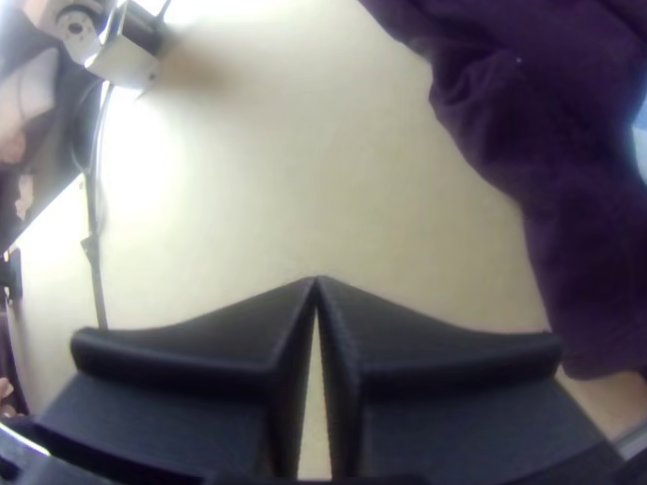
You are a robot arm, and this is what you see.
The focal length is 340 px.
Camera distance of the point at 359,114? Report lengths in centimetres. 18.9 centimetres
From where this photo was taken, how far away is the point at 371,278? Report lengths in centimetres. 17.9 centimetres
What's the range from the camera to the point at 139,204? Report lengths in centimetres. 25.7 centimetres
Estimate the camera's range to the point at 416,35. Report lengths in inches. 6.3 inches
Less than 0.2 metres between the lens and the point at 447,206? Yes
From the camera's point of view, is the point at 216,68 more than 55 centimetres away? No
